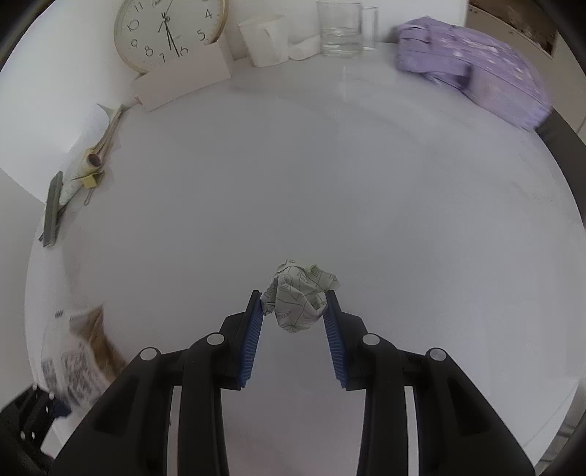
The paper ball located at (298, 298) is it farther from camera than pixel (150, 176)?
no

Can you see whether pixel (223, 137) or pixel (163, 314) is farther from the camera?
Depth comparison of pixel (223, 137) and pixel (163, 314): the farther is pixel (223, 137).

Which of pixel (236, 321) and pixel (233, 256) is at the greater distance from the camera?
Of pixel (236, 321) and pixel (233, 256), the more remote from the camera is pixel (233, 256).

